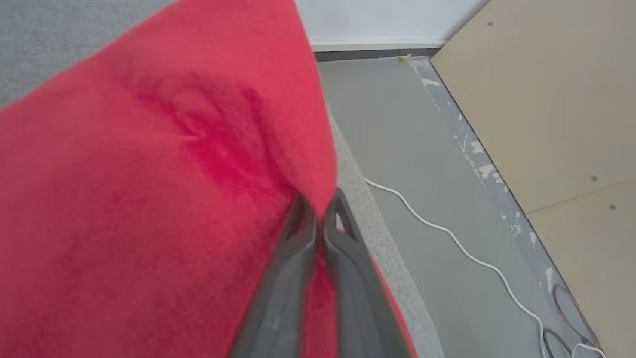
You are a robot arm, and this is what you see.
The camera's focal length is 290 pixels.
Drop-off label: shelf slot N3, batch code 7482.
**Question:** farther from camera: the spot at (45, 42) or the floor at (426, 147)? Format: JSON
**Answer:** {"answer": "floor at (426, 147)"}

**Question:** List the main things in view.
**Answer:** Red cloth, gripper jaws, cables, grey floor, beige panels

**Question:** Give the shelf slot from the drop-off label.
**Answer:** The shelf slot is N3.

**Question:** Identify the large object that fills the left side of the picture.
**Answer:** It is a piece of red cloth.

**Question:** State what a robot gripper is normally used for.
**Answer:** A robot gripper is normally used for grasping and holding objects.

